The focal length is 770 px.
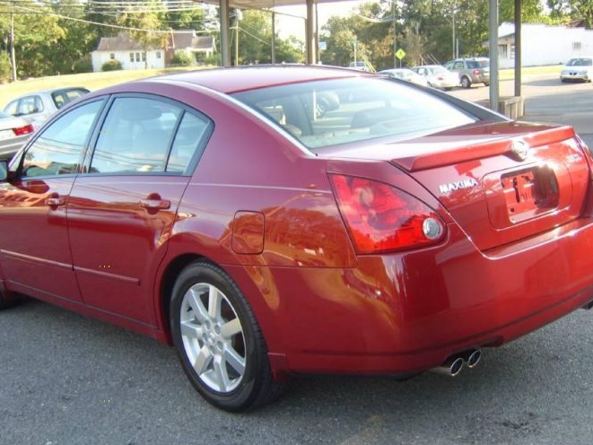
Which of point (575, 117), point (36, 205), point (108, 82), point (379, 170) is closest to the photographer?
point (379, 170)

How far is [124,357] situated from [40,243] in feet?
3.00

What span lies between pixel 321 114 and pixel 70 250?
171 cm

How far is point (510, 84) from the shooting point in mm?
48390

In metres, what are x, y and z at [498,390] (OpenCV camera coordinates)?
(0.99, 0.83, 3.80)

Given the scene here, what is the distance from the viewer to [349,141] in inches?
146

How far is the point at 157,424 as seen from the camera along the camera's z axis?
3.65 metres

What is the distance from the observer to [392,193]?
10.2 feet

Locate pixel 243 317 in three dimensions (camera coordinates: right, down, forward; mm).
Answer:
(-240, 429, 3489)

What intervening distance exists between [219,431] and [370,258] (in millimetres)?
1148

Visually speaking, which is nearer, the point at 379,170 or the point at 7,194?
the point at 379,170

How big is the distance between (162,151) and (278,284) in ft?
3.84

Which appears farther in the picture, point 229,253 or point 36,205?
point 36,205

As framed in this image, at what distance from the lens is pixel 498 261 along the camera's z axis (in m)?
3.25

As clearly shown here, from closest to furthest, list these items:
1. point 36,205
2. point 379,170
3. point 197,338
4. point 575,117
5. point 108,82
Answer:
point 379,170, point 197,338, point 36,205, point 575,117, point 108,82

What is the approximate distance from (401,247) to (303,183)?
1.67ft

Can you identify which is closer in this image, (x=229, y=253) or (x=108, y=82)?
(x=229, y=253)

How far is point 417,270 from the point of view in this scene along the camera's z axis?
3.06 meters

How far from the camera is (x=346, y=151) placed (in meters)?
3.46

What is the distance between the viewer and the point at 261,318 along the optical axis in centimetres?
341

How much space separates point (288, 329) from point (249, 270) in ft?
1.03

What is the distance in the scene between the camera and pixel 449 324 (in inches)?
123

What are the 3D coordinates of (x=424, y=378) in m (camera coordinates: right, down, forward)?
(0.67, 0.81, 4.03)
